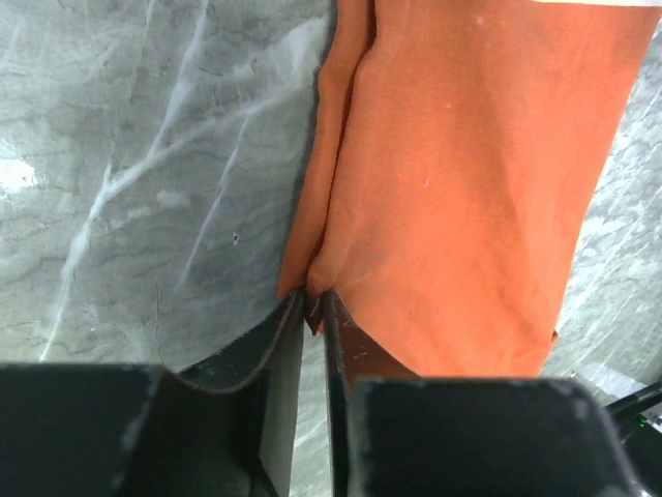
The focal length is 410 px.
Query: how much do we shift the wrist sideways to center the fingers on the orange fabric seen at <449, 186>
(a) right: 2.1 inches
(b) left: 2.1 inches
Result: (a) right: 2.1 inches
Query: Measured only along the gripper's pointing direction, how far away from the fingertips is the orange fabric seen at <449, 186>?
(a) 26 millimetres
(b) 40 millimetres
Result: (b) 40 millimetres
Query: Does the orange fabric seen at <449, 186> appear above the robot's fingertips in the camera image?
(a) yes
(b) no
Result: (a) yes
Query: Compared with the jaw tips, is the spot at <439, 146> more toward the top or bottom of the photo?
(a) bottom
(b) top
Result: (b) top
